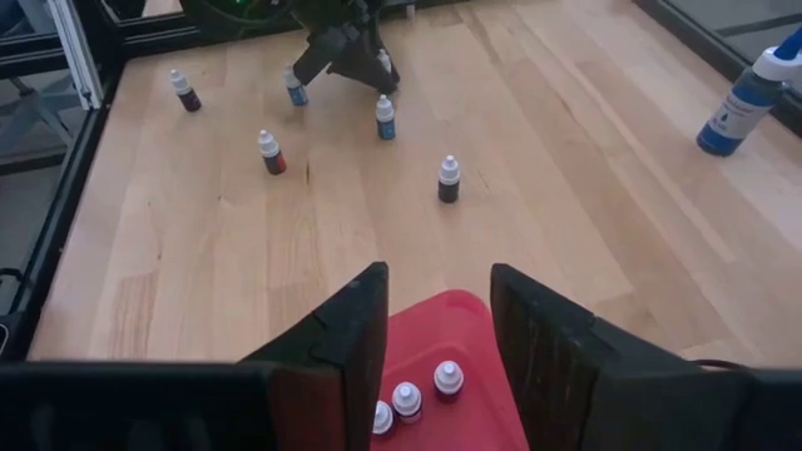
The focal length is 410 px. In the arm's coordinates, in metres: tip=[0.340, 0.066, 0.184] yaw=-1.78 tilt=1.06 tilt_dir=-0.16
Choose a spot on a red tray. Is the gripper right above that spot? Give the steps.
Red tray: pixel (441, 331)
Where the gripper would land: (442, 448)
Offset right in the picture ≈ 0.004 m
Offset up in the picture ≈ 0.066 m
Picture right, in the arm's axes = (cos(yaw), sin(yaw)) = (cos(-1.78), sin(-1.78)) = (-0.208, -0.978)
Picture up, in the arm's axes = (-sin(yaw), cos(yaw)) = (0.978, -0.208)
Move = offset right × picture right + offset up × picture up = 0.004 × (-0.208, -0.978) + 0.066 × (0.978, -0.208) = (0.064, -0.018) m
Target = tip + move = (0.340, 0.066) + (0.064, -0.018) = (0.404, 0.048) m
Length of the move = √(0.064² + (-0.018)²) = 0.066 m
Lined up (within 0.02 m)? 0.066 ≥ 0.02, so no
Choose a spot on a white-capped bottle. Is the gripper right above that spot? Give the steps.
White-capped bottle: pixel (407, 400)
Where the gripper would land: (442, 448)
Offset right in the picture ≈ -0.018 m
Offset up in the picture ≈ 0.017 m
Picture right, in the arm's axes = (cos(yaw), sin(yaw)) = (cos(-1.78), sin(-1.78)) = (-0.208, -0.978)
Picture up, in the arm's axes = (-sin(yaw), cos(yaw)) = (0.978, -0.208)
Move = offset right × picture right + offset up × picture up = -0.018 × (-0.208, -0.978) + 0.017 × (0.978, -0.208) = (0.020, 0.014) m
Target = tip + move = (0.340, 0.066) + (0.020, 0.014) = (0.360, 0.080) m
Length of the move = √(0.020² + 0.014²) = 0.024 m
Lined up (within 0.02 m)? 0.024 ≥ 0.02, so no
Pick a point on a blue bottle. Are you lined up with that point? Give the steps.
Blue bottle: pixel (761, 87)
Where the gripper would land: (442, 448)
Offset right in the picture ≈ 0.281 m
Offset up in the picture ≈ 0.247 m
Picture right, in the arm's axes = (cos(yaw), sin(yaw)) = (cos(-1.78), sin(-1.78)) = (-0.208, -0.978)
Picture up, in the arm's axes = (-sin(yaw), cos(yaw)) = (0.978, -0.208)
Move = offset right × picture right + offset up × picture up = 0.281 × (-0.208, -0.978) + 0.247 × (0.978, -0.208) = (0.183, -0.326) m
Target = tip + move = (0.340, 0.066) + (0.183, -0.326) = (0.523, -0.260) m
Length of the move = √(0.183² + (-0.326)²) = 0.374 m
Lined up (within 0.02 m)? 0.374 ≥ 0.02, so no
